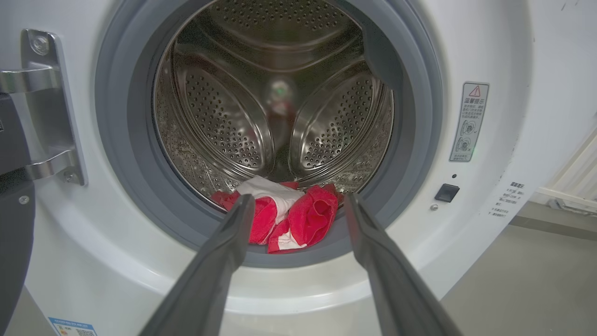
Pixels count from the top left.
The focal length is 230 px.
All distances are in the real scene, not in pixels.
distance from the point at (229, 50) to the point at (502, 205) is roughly 0.566 m
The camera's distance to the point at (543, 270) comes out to 0.998 m.
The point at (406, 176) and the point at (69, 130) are 0.342 m apart.
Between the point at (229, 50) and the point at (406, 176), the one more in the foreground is the point at (406, 176).
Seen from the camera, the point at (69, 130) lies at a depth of 0.202 m.
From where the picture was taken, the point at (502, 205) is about 0.259 m away.
